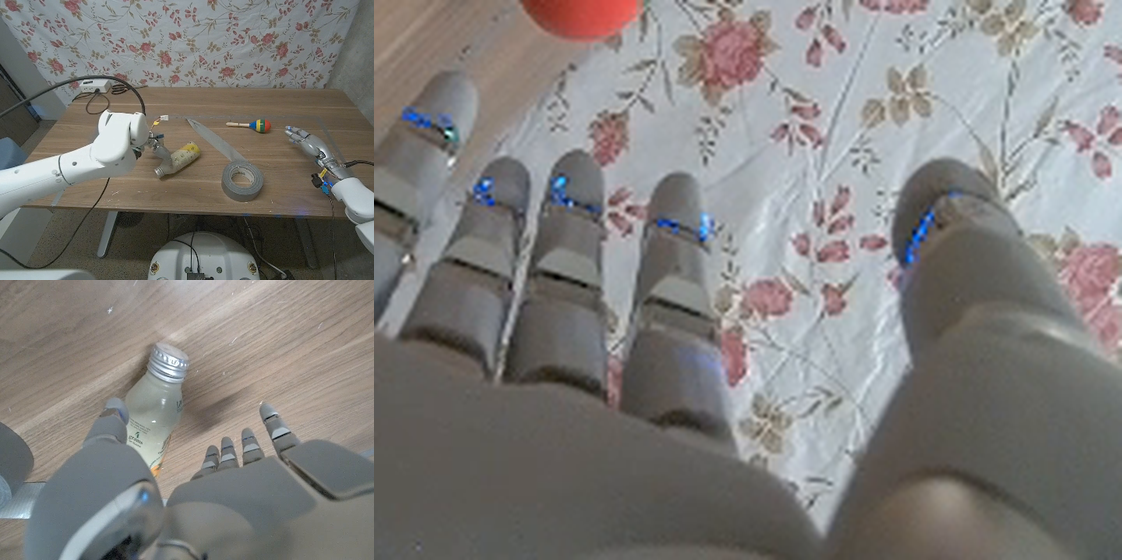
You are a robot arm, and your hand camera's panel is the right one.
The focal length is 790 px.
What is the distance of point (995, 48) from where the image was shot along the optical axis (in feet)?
2.37

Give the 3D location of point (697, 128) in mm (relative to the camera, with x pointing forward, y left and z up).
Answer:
(673, 46, 121)

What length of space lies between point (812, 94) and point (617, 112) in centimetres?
17.0

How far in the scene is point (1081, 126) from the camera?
29.23 inches

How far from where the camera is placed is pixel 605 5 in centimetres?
27.8

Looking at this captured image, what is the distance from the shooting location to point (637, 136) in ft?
2.17

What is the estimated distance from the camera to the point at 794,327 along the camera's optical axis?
70.2cm

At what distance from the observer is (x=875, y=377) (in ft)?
2.36

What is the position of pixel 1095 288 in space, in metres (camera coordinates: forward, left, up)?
(0.752, -0.291, -0.002)

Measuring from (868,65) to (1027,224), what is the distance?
0.19 metres

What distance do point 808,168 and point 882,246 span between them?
0.294 ft

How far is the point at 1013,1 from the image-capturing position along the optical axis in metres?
0.72

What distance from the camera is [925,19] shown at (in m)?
0.71

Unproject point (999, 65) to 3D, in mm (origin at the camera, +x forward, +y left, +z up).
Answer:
(725, -212, 176)

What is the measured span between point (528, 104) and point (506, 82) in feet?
0.40

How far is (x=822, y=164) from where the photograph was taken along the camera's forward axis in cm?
69.8
